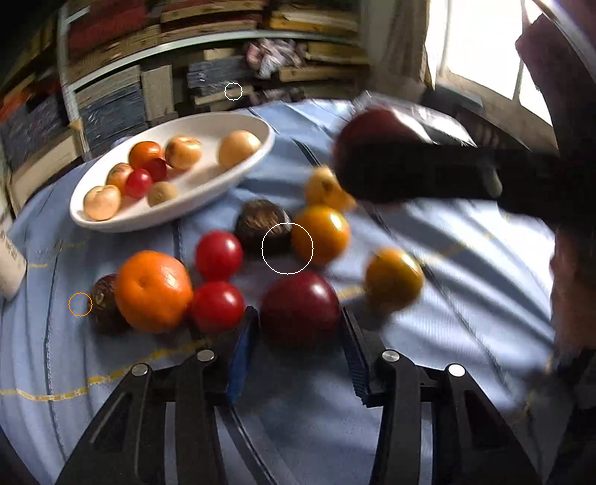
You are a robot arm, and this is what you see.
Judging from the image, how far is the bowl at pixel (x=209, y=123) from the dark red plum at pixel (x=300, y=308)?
A string stretched from the bowl at pixel (x=209, y=123) to the dark red plum at pixel (x=300, y=308) would measure 31.4 centimeters.
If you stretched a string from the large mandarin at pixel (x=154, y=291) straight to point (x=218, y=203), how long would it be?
The 3D distance between the large mandarin at pixel (x=154, y=291) and point (x=218, y=203) comes to 11.4 centimeters.
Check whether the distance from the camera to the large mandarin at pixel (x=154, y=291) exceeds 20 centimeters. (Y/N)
N
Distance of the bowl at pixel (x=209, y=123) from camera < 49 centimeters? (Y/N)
Y
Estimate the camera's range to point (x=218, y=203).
Point (x=218, y=203) appears at a camera distance of 18.9 centimeters.
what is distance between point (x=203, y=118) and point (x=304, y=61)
Measured point to point, point (x=203, y=118) and point (x=304, y=61) are 120.0 centimeters apart.
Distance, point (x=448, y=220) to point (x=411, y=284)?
The distance separating point (x=448, y=220) and point (x=411, y=284) is roughly 13.6 centimeters.
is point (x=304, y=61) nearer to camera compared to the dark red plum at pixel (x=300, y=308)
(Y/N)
N
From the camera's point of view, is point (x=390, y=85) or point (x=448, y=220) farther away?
Between point (x=448, y=220) and point (x=390, y=85), the object deeper in the scene is point (x=390, y=85).
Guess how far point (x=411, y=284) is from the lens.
The depth of point (x=411, y=284) is 10.8 centimeters.
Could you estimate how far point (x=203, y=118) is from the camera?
The camera is separated from point (x=203, y=118) by 28.3 centimeters.
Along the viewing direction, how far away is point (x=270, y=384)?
The depth of point (x=270, y=384) is 10.3 centimeters.
